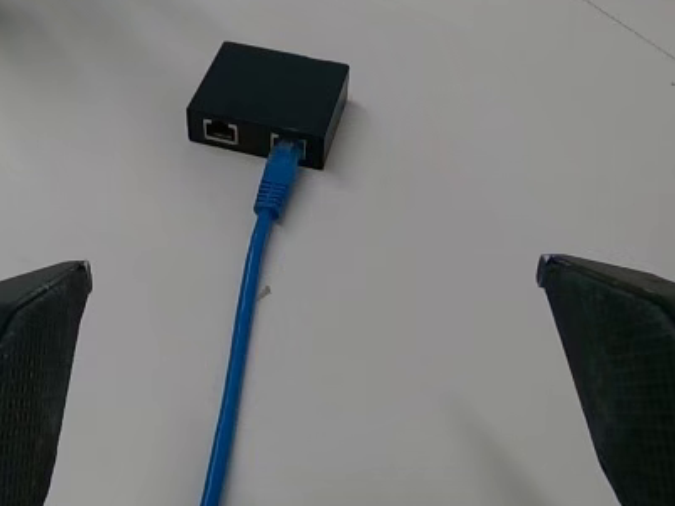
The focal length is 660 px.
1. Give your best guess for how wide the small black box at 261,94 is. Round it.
6 centimetres
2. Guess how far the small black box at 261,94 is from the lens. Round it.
26 centimetres
